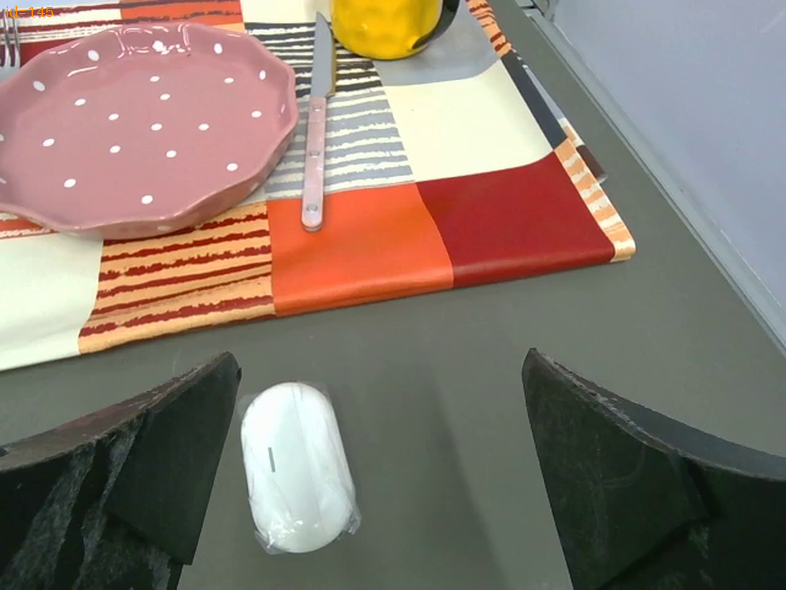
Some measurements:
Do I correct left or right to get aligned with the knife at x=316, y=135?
left
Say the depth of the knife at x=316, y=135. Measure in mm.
309 millimeters
